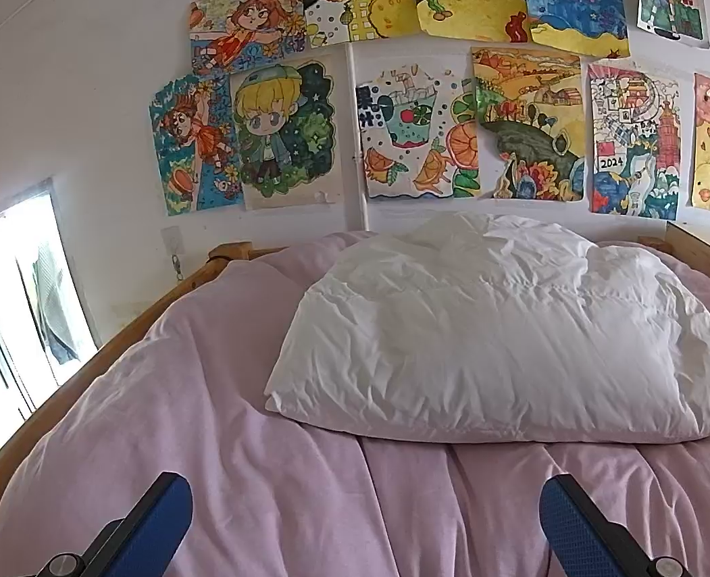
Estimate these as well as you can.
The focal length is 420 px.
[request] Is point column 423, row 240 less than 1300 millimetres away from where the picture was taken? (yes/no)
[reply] yes
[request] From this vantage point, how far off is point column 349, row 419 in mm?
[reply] 386
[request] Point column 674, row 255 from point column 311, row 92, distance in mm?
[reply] 934
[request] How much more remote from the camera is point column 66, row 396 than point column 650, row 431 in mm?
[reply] 153
